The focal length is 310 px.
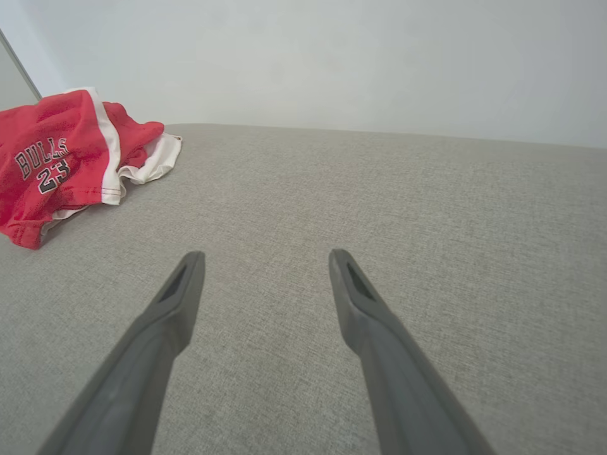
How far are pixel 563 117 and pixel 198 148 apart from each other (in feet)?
1.58

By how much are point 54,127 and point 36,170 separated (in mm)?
50

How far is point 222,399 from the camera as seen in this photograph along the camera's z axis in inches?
6.07

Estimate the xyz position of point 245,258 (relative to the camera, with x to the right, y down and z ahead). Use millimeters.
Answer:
(-44, 23, 225)

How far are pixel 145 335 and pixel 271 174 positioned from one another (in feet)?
0.84

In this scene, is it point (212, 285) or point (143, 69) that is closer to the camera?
point (212, 285)

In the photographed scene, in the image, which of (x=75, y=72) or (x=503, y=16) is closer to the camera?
(x=503, y=16)

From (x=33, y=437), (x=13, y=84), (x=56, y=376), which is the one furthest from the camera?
(x=13, y=84)

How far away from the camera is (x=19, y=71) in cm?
79.5

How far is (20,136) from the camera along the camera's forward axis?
286mm

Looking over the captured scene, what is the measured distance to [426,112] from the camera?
19.62 inches

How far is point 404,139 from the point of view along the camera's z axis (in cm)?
34.4

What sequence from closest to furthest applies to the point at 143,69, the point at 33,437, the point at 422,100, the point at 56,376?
the point at 33,437 → the point at 56,376 → the point at 422,100 → the point at 143,69

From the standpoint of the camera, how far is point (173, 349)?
0.08 metres

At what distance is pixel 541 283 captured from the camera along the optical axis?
0.17 meters

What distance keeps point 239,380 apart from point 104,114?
1.092 ft

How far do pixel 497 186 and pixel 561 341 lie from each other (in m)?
0.14

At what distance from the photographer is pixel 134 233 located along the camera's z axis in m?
0.27

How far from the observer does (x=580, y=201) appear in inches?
8.77

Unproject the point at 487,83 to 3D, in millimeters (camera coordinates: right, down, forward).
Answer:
(247, -194, 441)

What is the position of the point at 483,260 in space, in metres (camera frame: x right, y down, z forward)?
(0.110, 0.020, 0.194)

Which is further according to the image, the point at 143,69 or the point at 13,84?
the point at 13,84

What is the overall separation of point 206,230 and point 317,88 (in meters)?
0.40
